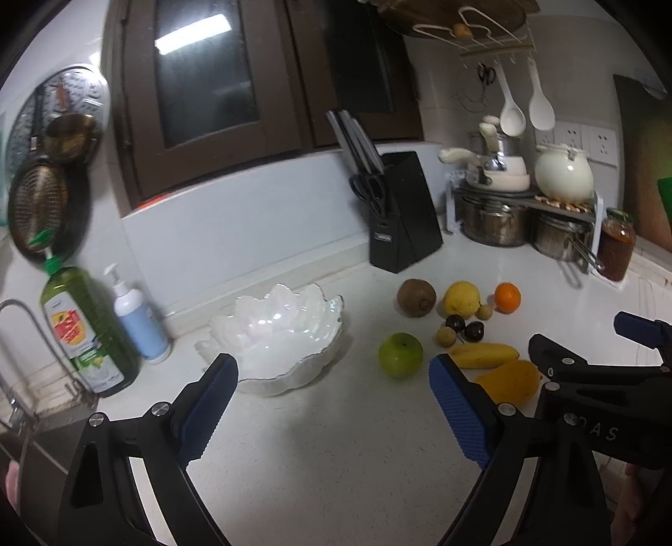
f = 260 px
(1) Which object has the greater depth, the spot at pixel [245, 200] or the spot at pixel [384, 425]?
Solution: the spot at pixel [245, 200]
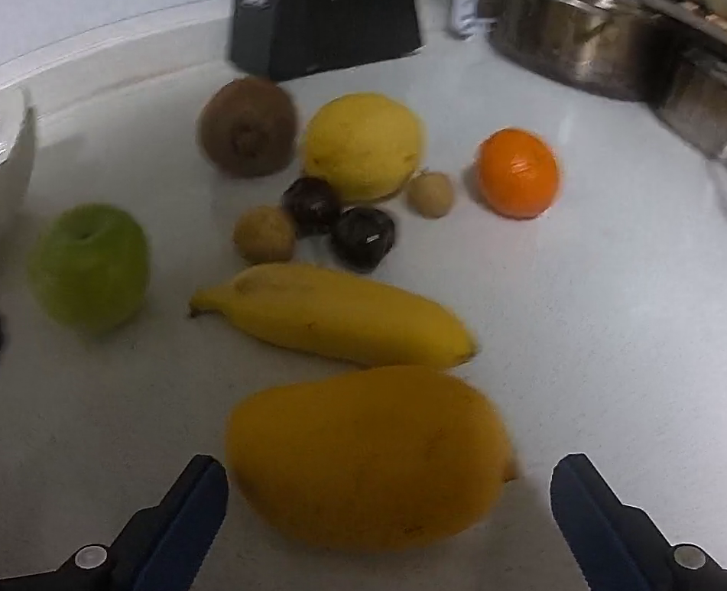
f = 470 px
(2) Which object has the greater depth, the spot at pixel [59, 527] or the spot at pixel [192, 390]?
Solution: the spot at pixel [192, 390]
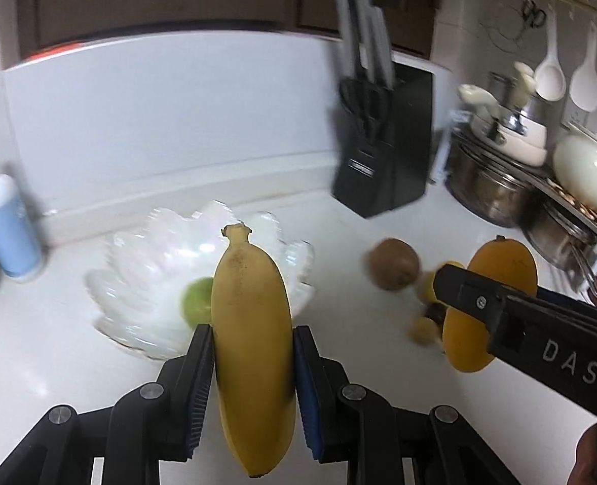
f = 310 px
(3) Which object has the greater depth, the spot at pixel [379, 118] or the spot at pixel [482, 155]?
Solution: the spot at pixel [482, 155]
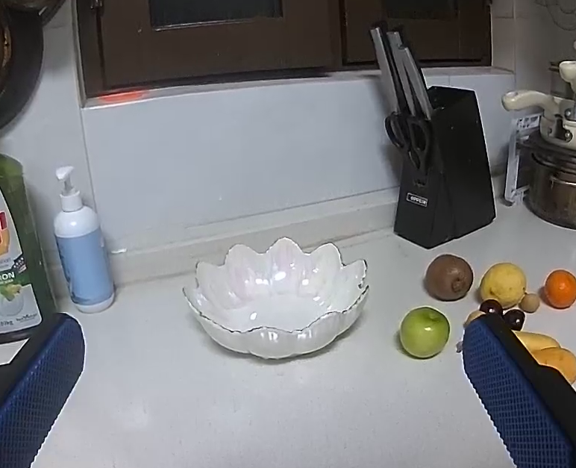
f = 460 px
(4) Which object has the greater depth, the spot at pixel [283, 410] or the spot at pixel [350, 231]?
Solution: the spot at pixel [350, 231]
